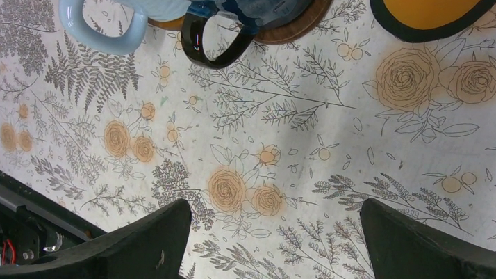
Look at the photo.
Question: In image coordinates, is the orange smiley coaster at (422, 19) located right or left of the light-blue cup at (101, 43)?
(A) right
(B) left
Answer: A

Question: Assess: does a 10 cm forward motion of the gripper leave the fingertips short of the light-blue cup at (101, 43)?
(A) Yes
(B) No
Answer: A

